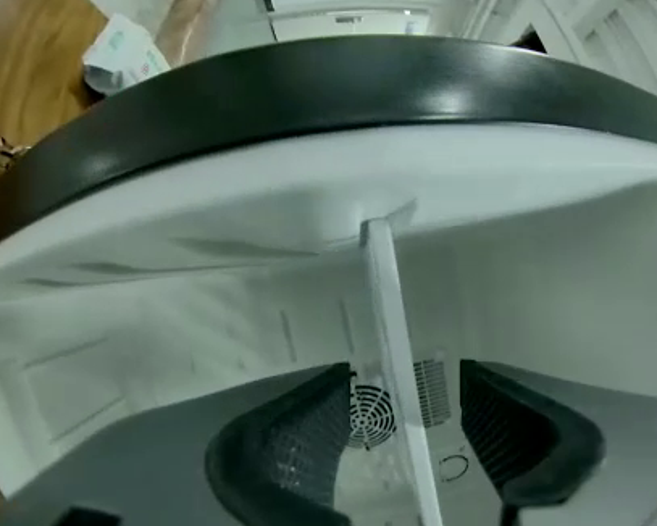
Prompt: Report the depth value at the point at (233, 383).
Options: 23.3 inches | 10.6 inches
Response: 10.6 inches

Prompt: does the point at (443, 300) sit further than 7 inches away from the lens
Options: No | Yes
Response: Yes

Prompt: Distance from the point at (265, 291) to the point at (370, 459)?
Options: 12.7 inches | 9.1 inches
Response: 9.1 inches

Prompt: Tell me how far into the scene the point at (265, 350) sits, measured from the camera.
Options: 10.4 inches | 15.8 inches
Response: 10.4 inches

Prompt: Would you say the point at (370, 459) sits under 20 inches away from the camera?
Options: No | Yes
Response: Yes

